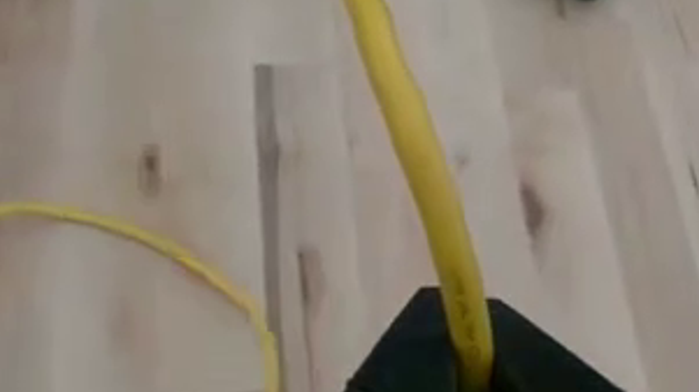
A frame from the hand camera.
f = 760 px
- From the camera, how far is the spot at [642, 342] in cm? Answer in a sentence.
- I'd estimate 35.6 cm.
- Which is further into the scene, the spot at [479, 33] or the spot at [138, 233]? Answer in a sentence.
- The spot at [479, 33] is the farther one.
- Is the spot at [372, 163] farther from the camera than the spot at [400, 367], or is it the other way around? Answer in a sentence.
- The spot at [372, 163], it's more distant.
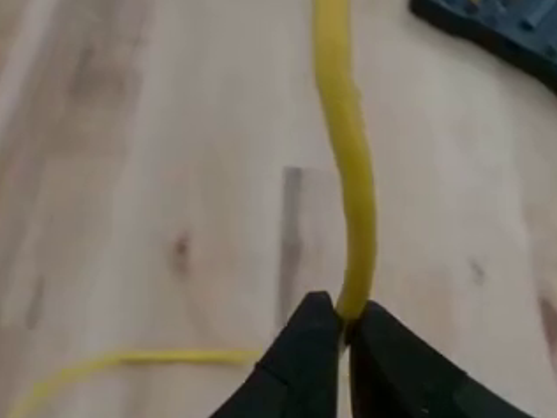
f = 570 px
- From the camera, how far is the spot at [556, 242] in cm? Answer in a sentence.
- I'd estimate 29.8 cm.
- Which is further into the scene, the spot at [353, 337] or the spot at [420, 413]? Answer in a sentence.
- The spot at [353, 337] is the farther one.
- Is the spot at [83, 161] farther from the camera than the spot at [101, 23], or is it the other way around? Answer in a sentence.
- The spot at [101, 23], it's more distant.
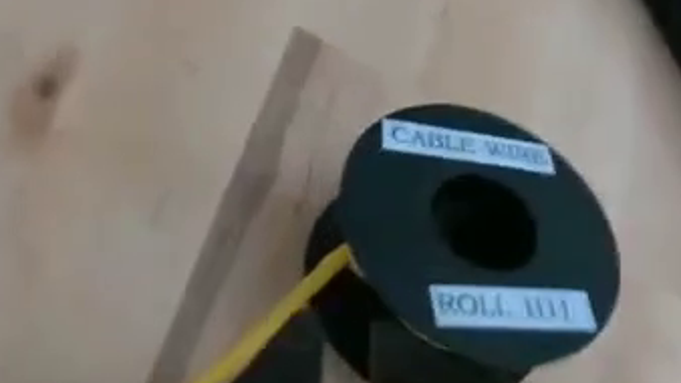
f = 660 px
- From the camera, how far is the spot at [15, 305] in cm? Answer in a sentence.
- I'd estimate 13.7 cm.
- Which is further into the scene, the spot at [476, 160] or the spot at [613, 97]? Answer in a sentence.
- The spot at [613, 97] is the farther one.
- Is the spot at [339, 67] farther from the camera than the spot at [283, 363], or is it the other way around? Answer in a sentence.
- The spot at [339, 67], it's more distant.
